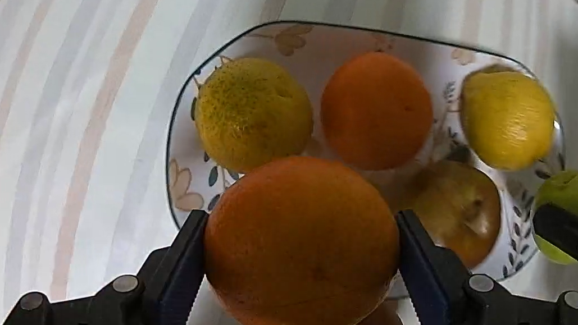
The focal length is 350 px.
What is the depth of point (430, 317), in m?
0.07
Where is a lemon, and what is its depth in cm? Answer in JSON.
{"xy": [506, 118], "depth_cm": 16.7}
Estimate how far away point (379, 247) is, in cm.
8.6
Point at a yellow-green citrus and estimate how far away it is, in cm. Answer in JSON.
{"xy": [250, 111], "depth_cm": 14.3}
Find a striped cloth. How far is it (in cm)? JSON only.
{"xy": [85, 34], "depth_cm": 19.5}
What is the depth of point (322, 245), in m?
0.08
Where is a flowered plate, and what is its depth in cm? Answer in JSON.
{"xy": [186, 187], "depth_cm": 17.5}
